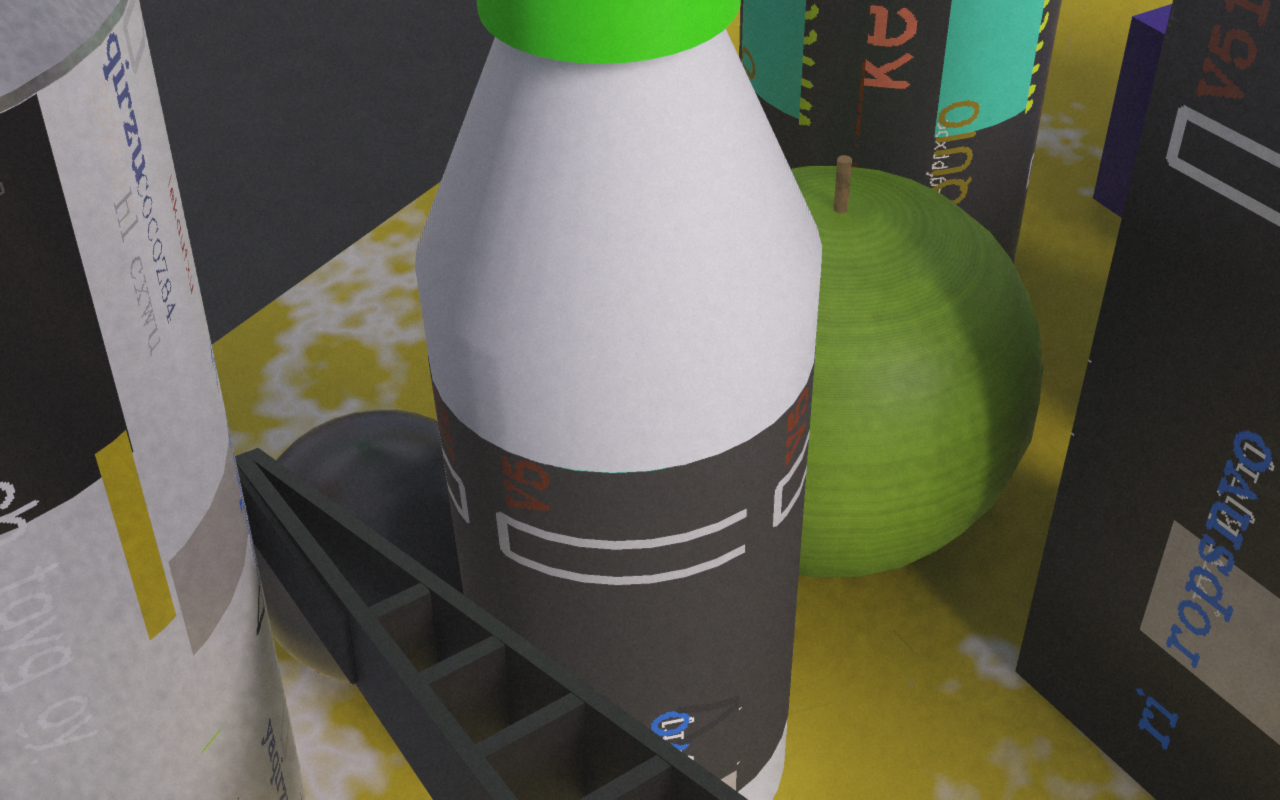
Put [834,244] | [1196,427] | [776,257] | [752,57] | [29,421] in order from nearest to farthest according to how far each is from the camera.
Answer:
[29,421], [776,257], [1196,427], [834,244], [752,57]

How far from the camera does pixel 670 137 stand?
16.2 cm

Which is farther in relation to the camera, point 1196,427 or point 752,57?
point 752,57

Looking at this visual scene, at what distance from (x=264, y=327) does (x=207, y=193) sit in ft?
4.39

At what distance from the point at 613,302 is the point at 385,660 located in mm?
53

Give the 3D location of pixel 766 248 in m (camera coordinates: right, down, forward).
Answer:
(0.015, -0.018, 0.172)

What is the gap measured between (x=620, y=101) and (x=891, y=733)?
14.4cm

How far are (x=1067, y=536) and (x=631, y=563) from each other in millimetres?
88

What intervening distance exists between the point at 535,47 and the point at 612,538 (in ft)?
0.21

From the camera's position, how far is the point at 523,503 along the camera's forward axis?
0.19m

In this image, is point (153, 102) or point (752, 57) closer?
point (153, 102)

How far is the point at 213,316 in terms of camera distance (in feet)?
4.74

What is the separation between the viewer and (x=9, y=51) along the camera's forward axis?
0.313 ft

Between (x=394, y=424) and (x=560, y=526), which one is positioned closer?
(x=560, y=526)

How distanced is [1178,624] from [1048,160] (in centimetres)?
20.6

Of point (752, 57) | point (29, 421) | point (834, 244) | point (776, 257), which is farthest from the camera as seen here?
point (752, 57)

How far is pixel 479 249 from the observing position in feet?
0.56

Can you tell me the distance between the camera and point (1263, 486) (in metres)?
0.20

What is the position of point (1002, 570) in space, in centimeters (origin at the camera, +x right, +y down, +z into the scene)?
(7.2, 3.4, 28.8)

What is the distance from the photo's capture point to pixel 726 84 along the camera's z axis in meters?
0.17

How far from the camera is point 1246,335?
0.19 metres

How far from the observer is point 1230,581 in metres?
0.21

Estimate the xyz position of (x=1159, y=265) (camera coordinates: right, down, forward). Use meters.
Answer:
(0.071, -0.019, 0.200)
